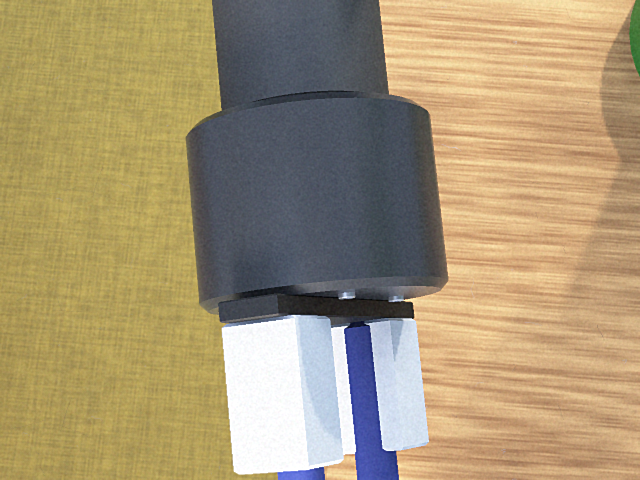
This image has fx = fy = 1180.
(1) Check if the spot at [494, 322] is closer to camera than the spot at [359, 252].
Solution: No
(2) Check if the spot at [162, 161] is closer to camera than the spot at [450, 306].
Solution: No
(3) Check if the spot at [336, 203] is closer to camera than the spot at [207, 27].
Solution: Yes
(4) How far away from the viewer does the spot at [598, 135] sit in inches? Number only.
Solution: 26.5
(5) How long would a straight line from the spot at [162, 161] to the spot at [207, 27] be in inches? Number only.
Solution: 7.6
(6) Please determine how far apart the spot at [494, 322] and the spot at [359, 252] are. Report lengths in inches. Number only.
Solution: 12.9
